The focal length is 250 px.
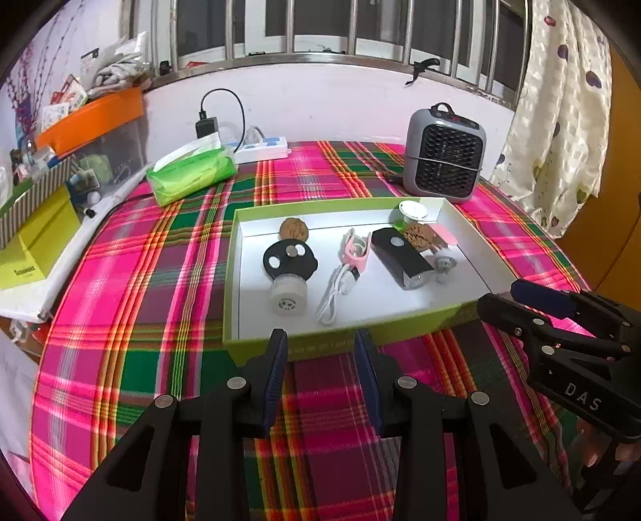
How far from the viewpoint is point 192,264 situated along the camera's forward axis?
0.22m

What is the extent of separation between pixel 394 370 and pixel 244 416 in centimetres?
5.5

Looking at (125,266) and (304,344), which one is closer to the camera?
(304,344)

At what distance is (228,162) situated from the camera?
327mm

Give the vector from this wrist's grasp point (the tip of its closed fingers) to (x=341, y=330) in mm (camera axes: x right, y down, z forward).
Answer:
(13, -1, 9)

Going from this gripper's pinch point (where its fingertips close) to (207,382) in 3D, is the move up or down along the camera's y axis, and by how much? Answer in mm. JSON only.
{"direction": "down", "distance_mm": 41}

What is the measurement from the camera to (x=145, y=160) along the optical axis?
0.48 metres

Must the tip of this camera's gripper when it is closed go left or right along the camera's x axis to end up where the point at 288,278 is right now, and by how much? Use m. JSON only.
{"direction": "left", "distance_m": 0.022}

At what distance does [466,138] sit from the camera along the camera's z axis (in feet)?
0.81

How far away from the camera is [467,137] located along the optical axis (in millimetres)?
248

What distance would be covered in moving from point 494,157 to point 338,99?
529mm

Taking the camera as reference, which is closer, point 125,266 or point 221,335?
point 221,335

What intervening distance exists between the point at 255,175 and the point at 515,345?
0.41 metres

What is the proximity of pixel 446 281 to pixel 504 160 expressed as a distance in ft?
2.29

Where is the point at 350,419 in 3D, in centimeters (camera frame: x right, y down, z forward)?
(1.9, 9.1, 13.4)

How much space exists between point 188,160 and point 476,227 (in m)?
0.43

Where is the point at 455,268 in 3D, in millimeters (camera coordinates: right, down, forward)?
(138, -4, 226)

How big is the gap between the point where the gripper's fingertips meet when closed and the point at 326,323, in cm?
5.0

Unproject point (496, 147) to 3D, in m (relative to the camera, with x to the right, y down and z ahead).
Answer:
(0.553, -0.394, 0.553)

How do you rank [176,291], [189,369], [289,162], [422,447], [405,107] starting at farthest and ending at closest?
[405,107]
[289,162]
[176,291]
[189,369]
[422,447]

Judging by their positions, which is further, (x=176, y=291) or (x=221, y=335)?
(x=176, y=291)

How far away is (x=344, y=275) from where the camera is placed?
19.7 cm

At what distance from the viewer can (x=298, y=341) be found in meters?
0.14

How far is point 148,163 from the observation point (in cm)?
48.8

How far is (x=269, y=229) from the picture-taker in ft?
0.81

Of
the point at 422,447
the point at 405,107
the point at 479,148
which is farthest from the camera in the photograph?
the point at 405,107
